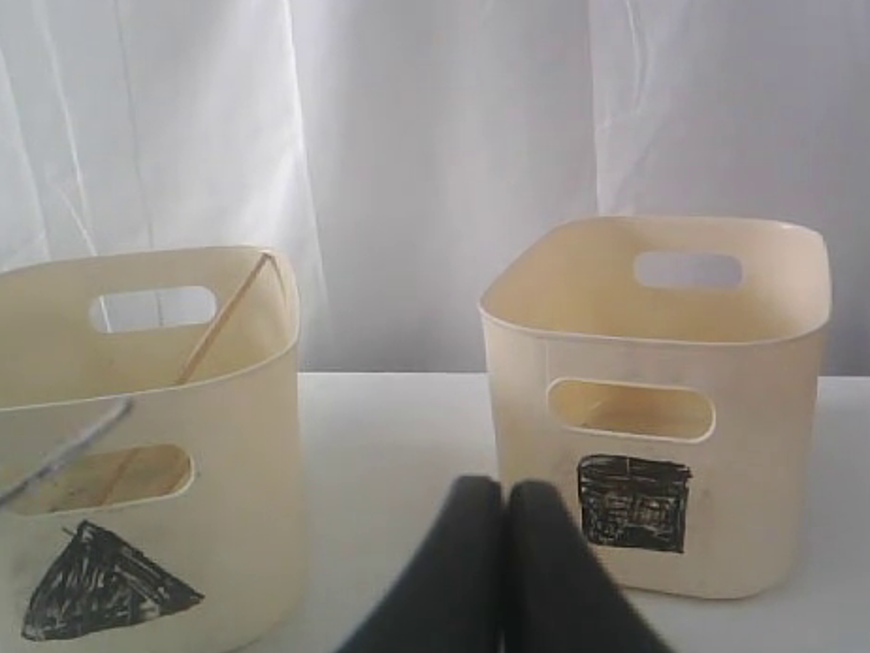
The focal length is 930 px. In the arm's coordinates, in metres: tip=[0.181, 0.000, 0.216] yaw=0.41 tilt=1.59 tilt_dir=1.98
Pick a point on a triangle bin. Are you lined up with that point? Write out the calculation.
Triangle bin: pixel (100, 450)
Going straight down, the gripper lands: below the picture
Offset right in the picture: about -0.173 m
Offset up in the picture: about 0.243 m
Picture right, in the arm's axes = (cos(yaw), sin(yaw)) = (cos(0.41), sin(0.41)) = (0.917, 0.399)
Picture up, in the arm's axes = (-sin(yaw), cos(yaw)) = (-0.399, 0.917)
Move = offset right * picture right + offset up * picture up = -0.173 * (0.917, 0.399) + 0.243 * (-0.399, 0.917) = (-0.256, 0.154) m
Target = tip + move = (0.181, 0.000) + (-0.256, 0.154) = (-0.075, 0.154) m
Distance to move = sqrt((-0.256)^2 + 0.154^2) = 0.299 m
Lined up (within 0.02 m)? 0.299 >= 0.02, so no
